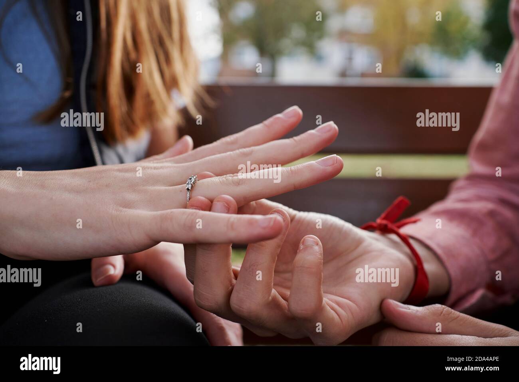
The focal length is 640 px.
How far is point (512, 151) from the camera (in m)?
0.63
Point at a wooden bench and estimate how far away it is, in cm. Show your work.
Position in the image: (357, 135)
Edges: (183, 131), (469, 141)
Size in pixels = √((469 - 183)² + (141 - 131)²) = 286 px
Physical size ≈ 36.0 cm
Distance from the camera = focal length · physical size / size in pixels = 640 · 36.0 / 286 = 80.6 cm
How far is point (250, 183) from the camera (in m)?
0.47
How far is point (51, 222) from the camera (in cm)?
45.4
